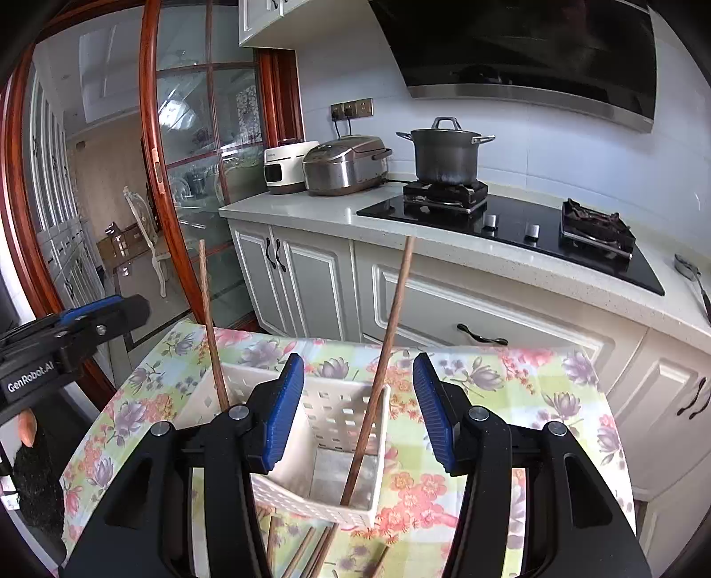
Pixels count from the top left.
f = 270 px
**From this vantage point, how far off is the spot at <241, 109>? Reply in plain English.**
The spot at <241, 109> appears at a camera distance of 1.138 meters.

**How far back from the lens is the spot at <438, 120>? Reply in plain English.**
The camera is separated from the spot at <438, 120> by 0.659 meters.

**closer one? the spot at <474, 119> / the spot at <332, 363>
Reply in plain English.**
In this photo, of the spot at <474, 119> and the spot at <332, 363>, the one closer to the camera is the spot at <332, 363>.

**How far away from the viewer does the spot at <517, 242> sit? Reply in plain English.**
The camera is separated from the spot at <517, 242> by 0.482 meters.

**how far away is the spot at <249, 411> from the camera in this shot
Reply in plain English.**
Looking through the camera, the spot at <249, 411> is about 0.077 meters away.

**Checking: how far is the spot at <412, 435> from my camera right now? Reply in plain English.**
In camera coordinates, the spot at <412, 435> has a depth of 0.286 meters.

